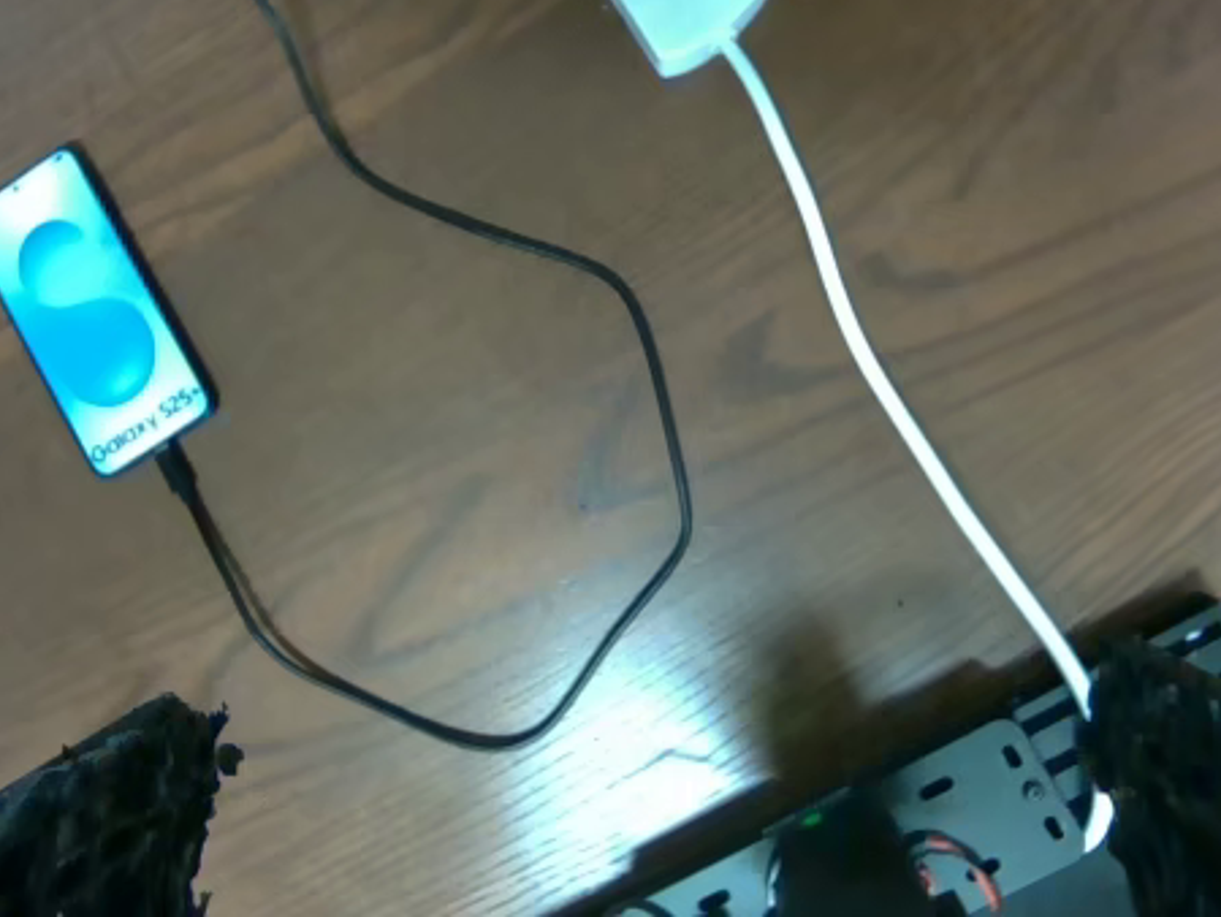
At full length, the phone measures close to 6.1 in.
